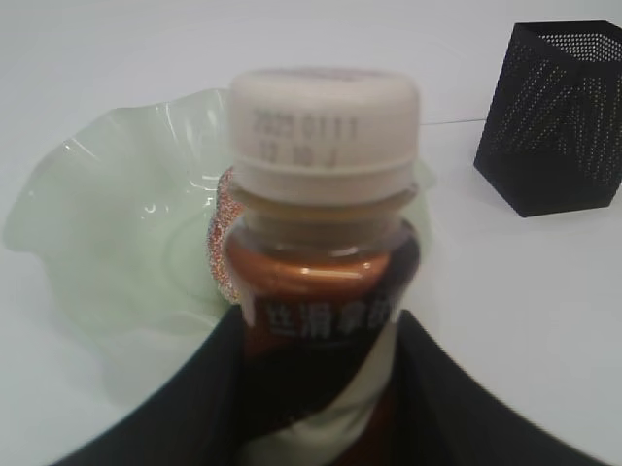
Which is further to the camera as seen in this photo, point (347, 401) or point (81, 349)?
point (81, 349)

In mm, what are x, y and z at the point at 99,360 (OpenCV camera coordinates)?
(-103, 69, 233)

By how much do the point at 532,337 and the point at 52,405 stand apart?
235 millimetres

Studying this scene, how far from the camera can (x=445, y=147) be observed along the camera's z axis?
41.1 cm

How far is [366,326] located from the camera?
82mm

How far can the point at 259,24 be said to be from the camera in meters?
0.659

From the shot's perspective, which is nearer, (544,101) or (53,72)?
(544,101)

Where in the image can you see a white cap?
(326, 120)

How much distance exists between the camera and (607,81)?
0.903 ft

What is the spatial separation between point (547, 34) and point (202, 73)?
0.340 metres

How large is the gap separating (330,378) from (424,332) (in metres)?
0.028

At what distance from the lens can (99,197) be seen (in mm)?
280

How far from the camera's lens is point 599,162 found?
318 mm

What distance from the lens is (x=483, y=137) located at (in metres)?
0.371

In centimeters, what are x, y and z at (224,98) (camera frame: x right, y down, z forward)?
(-6.3, -8.6, 34.5)

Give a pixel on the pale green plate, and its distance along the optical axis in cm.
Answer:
(108, 215), 27.9 cm

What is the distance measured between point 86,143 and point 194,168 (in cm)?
7.2

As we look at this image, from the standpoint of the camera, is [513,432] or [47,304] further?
[47,304]

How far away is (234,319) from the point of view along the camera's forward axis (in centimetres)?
10.9
